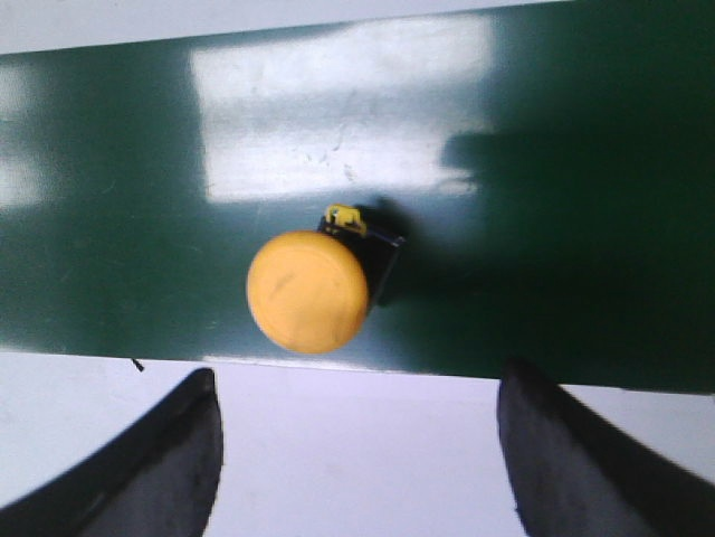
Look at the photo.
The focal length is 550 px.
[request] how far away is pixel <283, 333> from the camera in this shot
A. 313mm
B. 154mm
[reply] B
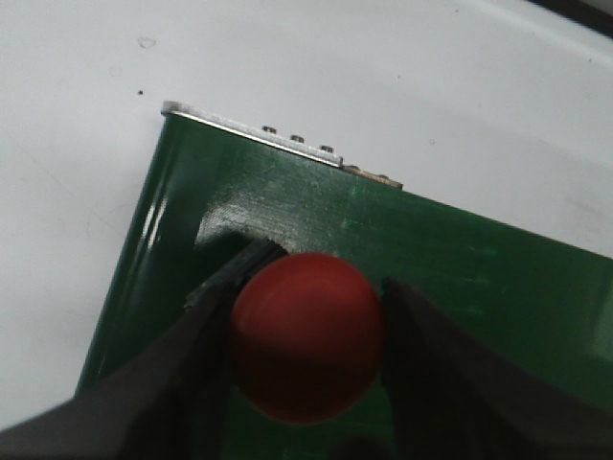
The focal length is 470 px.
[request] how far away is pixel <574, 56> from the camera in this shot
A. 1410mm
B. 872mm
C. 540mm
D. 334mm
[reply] D
